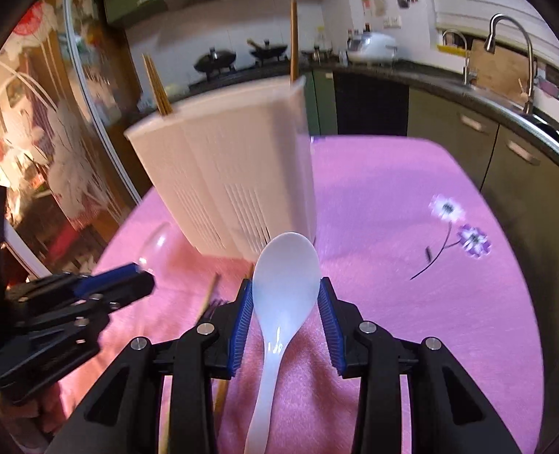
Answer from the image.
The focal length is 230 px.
<question>How far off is the spot at (174,52) from whoever took this picture? Measure in cm. A rough figure will do. Tell me briefly.</question>
<answer>Depth: 131 centimetres.</answer>
<question>Give the depth of the spot at (276,315) relative to the camera. Measure in cm. A rough figure will do. Tell me briefly.</question>
<answer>Approximately 11 centimetres.</answer>
<question>How far is the spot at (121,78) from where the picture was taken? Measure in cm. A rough figure will do. Tell me briefly.</question>
<answer>Looks like 108 centimetres.</answer>
<question>the spot at (451,146) vs the spot at (327,188), which is further away
Tell me briefly.</question>
<answer>The spot at (451,146).</answer>
<question>Depth of the spot at (413,298) from the viewer? Measure in cm. A rough figure will do. Tell me briefly.</question>
<answer>Maybe 16 centimetres.</answer>
<question>In this picture, how far from the camera is the spot at (171,314)? Measure in cm. A rough figure will do. Tell me briefly.</question>
<answer>Around 20 centimetres.</answer>
<question>Estimate the real-world distance between the spot at (121,78) and the spot at (327,188). Measure in cm. A rough figure will do. Tell me briefly.</question>
<answer>It's about 182 centimetres.</answer>
<question>Determine the distance from the spot at (413,298) to the spot at (276,315). Measure in cm. A rough figure will do. Tell me briefly.</question>
<answer>I get 13 centimetres.</answer>
